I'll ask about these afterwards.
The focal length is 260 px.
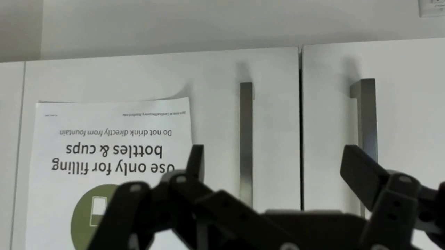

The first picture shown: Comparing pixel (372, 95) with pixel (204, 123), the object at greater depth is pixel (204, 123).
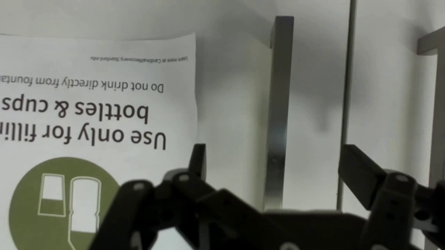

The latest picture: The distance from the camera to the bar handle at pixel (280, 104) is 17 cm.
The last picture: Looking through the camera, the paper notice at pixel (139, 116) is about 20 cm away.
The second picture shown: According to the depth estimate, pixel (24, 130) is 20 cm from the camera.
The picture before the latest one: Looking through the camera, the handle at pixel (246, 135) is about 25 cm away.
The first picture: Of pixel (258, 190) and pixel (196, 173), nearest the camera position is pixel (196, 173).
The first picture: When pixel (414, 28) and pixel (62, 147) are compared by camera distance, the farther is pixel (414, 28).
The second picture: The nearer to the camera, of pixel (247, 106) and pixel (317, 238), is pixel (317, 238).
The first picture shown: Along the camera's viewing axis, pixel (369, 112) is 23 cm out.
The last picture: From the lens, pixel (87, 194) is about 20 cm away.
